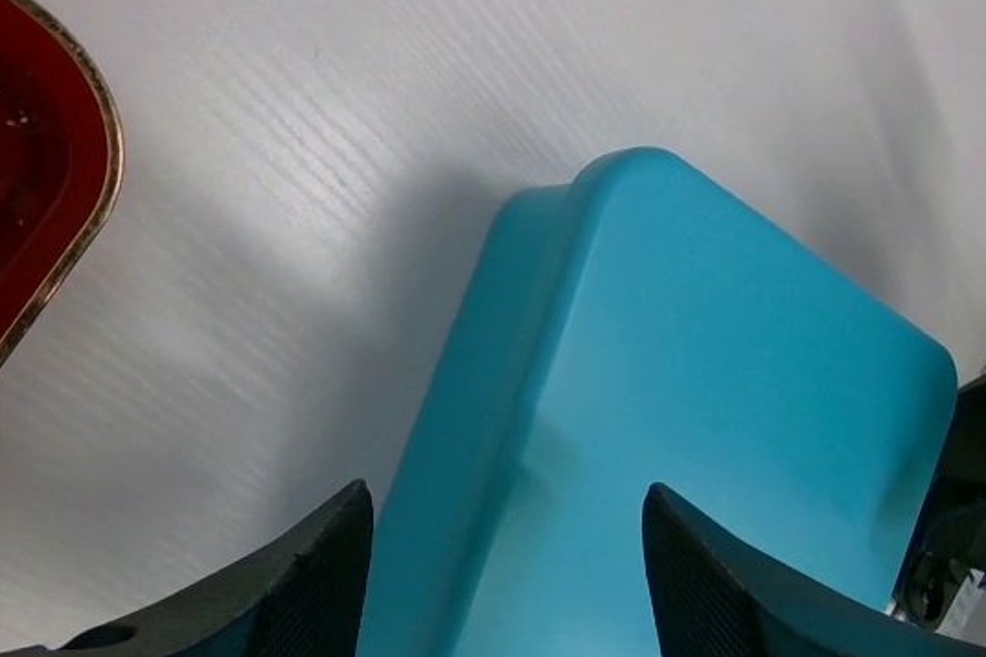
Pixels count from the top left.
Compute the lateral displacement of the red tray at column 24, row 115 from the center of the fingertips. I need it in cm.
10.2 centimetres to the left

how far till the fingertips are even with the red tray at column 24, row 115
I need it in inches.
about 2.5 inches

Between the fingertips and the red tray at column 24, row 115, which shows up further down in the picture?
the fingertips

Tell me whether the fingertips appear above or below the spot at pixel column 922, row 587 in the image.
above

